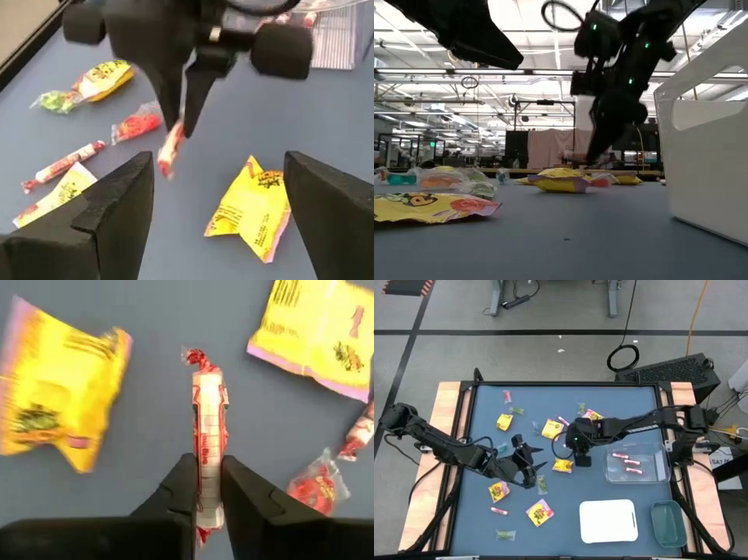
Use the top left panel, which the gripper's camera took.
The gripper tips — how far from the yellow packet at pixel (x=252, y=205)? Measure in cm. Answer in JSON.
Answer:
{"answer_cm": 15.0}
